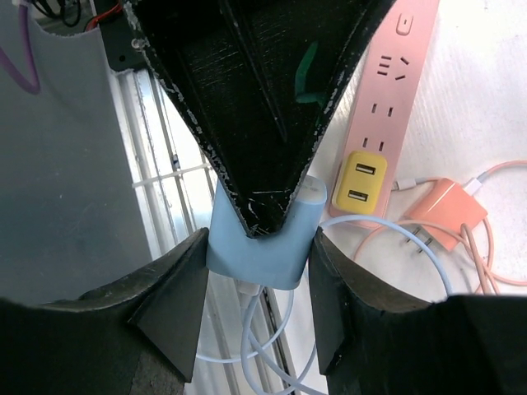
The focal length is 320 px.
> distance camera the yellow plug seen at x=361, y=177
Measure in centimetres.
Depth: 21.0 centimetres.
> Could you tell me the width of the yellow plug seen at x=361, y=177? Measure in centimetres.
Looks like 2.7 centimetres.
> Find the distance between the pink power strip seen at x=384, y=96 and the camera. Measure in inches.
About 10.0 inches from the camera.
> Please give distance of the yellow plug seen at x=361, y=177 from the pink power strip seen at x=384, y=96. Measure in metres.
Around 0.085 metres, point to point.
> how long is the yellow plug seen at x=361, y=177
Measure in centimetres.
It comes to about 4.1 centimetres.
